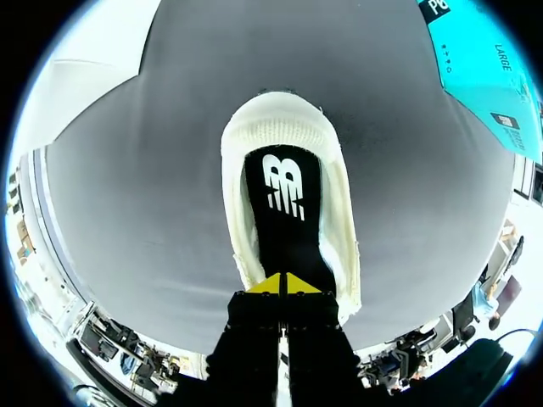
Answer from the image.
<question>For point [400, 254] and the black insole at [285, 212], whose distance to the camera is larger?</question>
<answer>point [400, 254]</answer>
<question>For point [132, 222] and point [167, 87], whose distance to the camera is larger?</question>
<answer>point [132, 222]</answer>
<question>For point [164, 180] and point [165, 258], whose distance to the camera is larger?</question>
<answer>point [165, 258]</answer>
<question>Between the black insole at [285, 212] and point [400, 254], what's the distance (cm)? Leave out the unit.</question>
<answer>21</answer>
